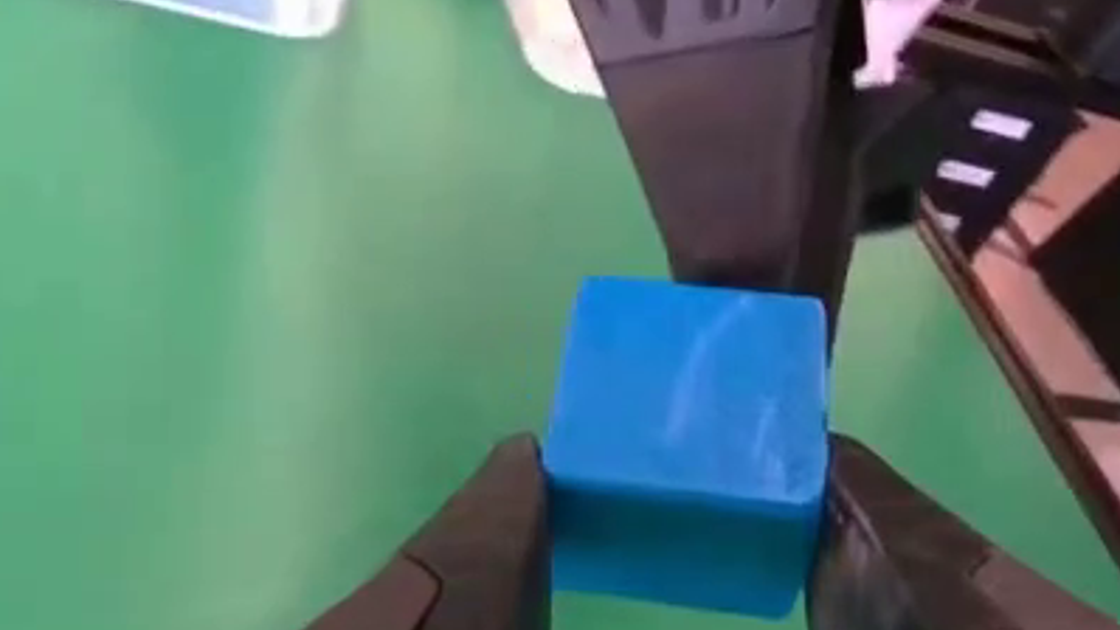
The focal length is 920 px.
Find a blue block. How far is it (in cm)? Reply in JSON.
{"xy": [685, 431], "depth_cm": 9.5}
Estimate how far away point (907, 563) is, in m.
0.074
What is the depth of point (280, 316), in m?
0.273
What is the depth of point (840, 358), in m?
0.347
